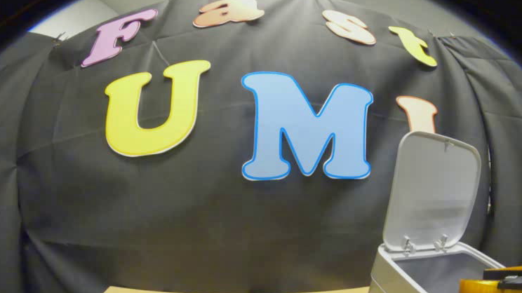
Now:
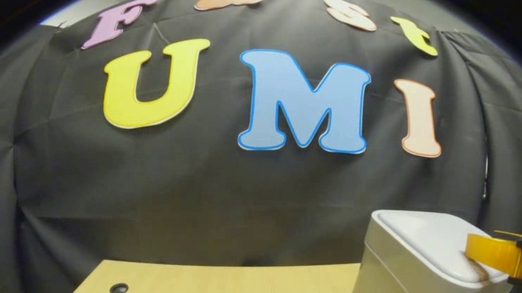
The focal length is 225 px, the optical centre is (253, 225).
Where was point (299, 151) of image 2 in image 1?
[304, 179]
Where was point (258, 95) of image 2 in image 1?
[261, 123]
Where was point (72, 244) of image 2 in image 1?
[78, 270]
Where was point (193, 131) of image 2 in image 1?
[197, 160]
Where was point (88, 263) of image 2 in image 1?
[94, 290]
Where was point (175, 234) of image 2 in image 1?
[181, 263]
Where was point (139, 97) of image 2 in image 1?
[141, 124]
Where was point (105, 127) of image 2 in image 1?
[108, 154]
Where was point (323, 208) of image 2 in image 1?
[329, 235]
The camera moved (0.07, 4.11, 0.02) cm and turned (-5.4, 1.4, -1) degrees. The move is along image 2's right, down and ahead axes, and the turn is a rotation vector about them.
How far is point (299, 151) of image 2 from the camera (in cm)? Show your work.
Match in image 1: (304, 179)
Lens distortion: too large to triangulate
Depth ≈ 69.0 cm
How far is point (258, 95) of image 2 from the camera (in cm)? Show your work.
Match in image 1: (261, 123)
Lens distortion: too large to triangulate
Depth ≈ 60.1 cm
